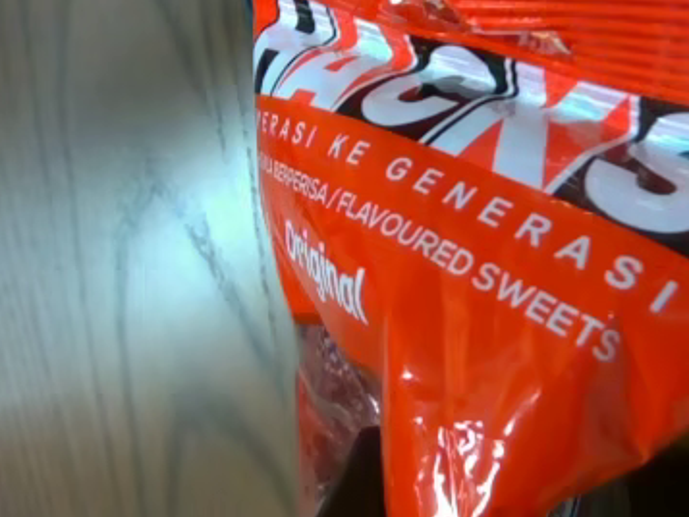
Measured from the camera, the closer of the point at (246,20) and the point at (24,24) is the point at (246,20).
The point at (37,352) lies at roughly 30.5 cm from the camera.
In camera coordinates, the point at (126,66) has a depth of 27.6 cm.
